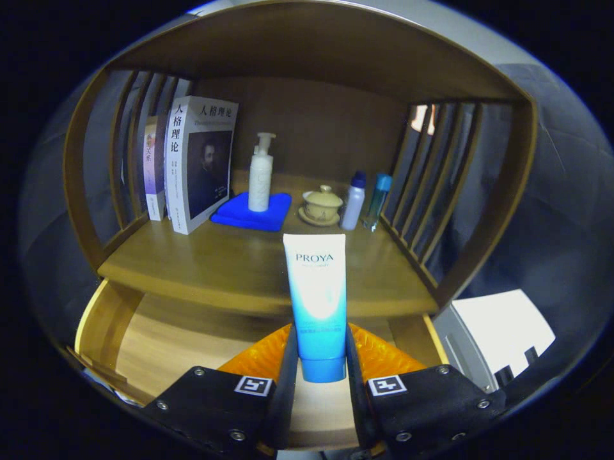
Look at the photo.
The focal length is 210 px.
Comparing the tube at <316, 299> and the countertop at <212, 269>, the more distant object is the countertop.
Comparing pixel <277, 365> and pixel <227, 110>, the more distant object is pixel <227, 110>.
Comparing pixel <238, 335> and pixel <442, 300>, the more distant object is pixel <238, 335>.
Comparing pixel <438, 341> and pixel <407, 337>, the more distant object is pixel <407, 337>.
The camera depth at the open drawer at <162, 338> is 23.5 centimetres.
The distance between the lens and pixel <167, 248> is 28.4 centimetres.
